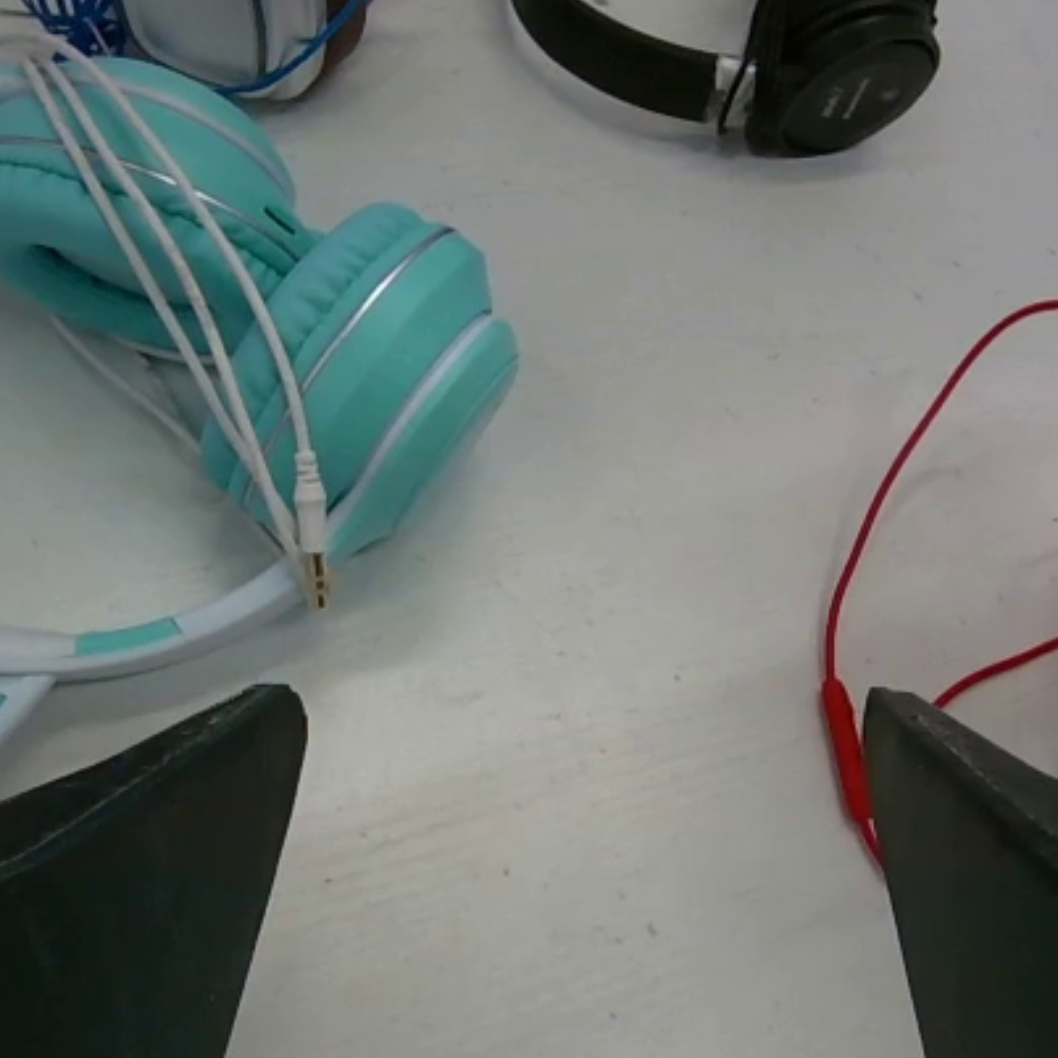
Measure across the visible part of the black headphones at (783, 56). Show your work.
Physical size ≈ 14.4 cm
Opposite edges: (551, 56), (938, 56)
Apparent size = 938 - 551 = 387 px
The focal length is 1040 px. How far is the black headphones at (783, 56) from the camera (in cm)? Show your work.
Depth = focal length * physical size / apparent size = 1040 * 14.4 / 387 = 38.7 cm
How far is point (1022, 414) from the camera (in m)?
0.39
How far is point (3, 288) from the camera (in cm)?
29.7
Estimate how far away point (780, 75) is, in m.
0.37
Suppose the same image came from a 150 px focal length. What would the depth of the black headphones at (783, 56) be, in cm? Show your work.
Depth = focal length * physical size / apparent size = 150 * 14.4 / 387 = 5.6 cm
